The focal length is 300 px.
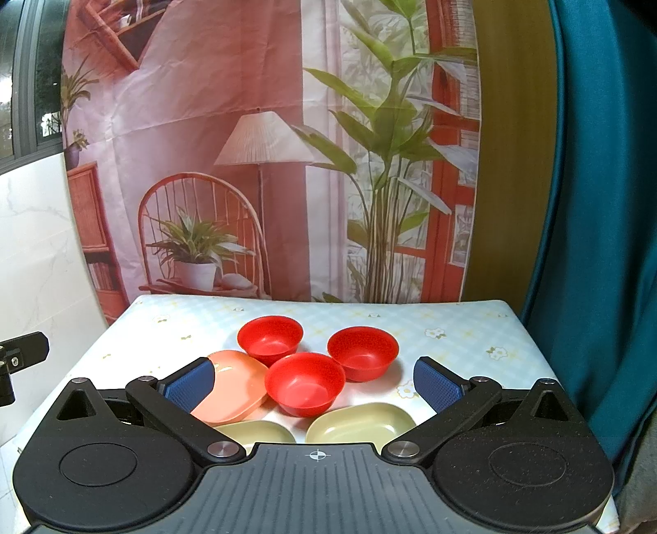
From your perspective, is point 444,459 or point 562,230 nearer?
point 444,459

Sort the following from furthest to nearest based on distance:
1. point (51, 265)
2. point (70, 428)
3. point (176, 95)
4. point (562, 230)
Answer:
1. point (51, 265)
2. point (176, 95)
3. point (562, 230)
4. point (70, 428)

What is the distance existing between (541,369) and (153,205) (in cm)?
101.8

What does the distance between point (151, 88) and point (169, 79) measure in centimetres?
6.3

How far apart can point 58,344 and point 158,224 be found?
774 millimetres

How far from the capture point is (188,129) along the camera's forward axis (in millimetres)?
650

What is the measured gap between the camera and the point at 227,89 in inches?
23.26

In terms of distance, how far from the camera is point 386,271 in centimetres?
74.0

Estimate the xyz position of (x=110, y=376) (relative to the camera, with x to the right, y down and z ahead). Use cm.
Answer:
(-40.4, 17.6, 49.5)

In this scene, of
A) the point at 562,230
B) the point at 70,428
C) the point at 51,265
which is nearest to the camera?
the point at 70,428

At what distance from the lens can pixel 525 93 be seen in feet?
1.59

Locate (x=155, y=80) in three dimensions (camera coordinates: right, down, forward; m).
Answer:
(-0.416, -0.541, 0.592)

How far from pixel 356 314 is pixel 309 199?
11.06 inches

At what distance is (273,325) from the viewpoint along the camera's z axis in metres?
0.58

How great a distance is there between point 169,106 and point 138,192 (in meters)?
0.27

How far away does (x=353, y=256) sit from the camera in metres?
0.74

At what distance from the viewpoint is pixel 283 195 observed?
2.292ft

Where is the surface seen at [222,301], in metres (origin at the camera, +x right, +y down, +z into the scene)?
(-0.228, 0.035, 0.746)

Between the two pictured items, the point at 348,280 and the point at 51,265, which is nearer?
the point at 348,280

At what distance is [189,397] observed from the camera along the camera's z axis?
10.3cm

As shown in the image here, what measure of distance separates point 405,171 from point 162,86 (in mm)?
649

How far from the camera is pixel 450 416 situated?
0.224 feet

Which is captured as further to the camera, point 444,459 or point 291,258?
point 291,258
